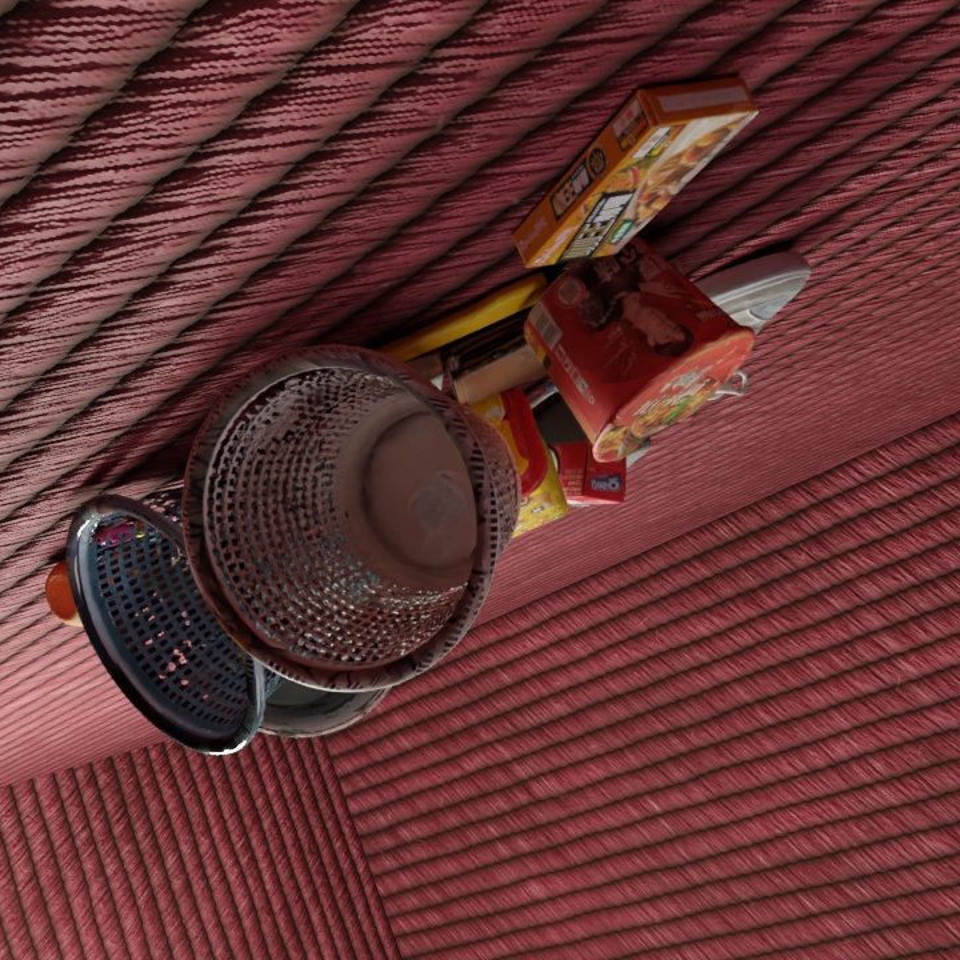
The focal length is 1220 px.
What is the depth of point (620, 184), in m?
0.708
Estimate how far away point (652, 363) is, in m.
0.810
